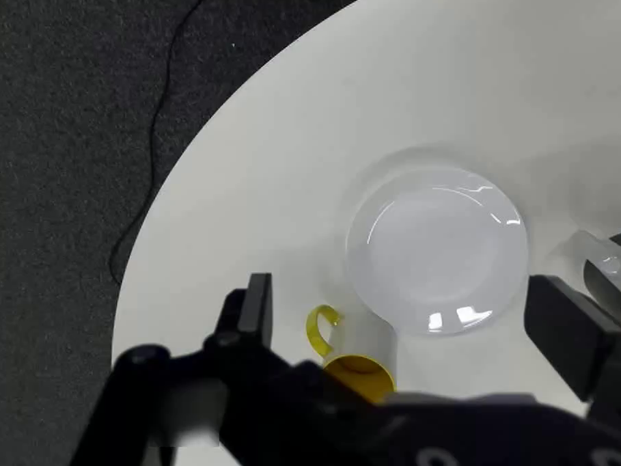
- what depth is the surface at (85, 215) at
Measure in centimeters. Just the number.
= 143.1
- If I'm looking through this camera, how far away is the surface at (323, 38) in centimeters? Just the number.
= 47.5
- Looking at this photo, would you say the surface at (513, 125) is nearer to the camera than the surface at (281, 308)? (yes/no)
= yes
